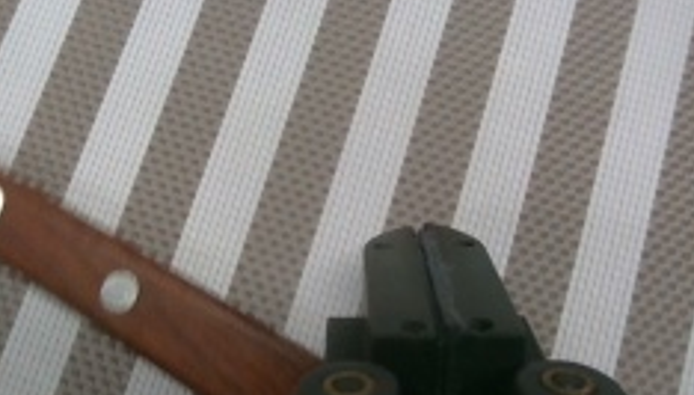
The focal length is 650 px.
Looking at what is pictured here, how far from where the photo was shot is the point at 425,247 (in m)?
0.092

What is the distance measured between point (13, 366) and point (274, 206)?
0.052m

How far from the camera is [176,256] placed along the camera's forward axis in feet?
0.372

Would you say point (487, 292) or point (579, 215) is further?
point (579, 215)

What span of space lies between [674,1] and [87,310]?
4.61 inches

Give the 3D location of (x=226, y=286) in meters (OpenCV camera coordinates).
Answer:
(-0.021, 0.016, 0.112)

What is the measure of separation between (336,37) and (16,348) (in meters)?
0.079

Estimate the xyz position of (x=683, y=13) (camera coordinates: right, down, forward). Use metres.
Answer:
(0.064, -0.035, 0.124)

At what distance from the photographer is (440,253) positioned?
0.292ft

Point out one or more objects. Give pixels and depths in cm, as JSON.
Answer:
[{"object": "brown wooden handle", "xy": [131, 301], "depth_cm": 8.6}]

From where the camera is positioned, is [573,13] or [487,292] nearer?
[487,292]

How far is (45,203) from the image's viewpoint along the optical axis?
0.324 feet

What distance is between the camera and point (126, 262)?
3.44 inches

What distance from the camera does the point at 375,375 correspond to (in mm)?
67

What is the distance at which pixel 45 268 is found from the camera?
0.288 feet

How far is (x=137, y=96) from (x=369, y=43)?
0.044 m

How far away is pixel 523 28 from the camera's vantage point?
0.123m

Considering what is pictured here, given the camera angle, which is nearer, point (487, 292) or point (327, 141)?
point (487, 292)
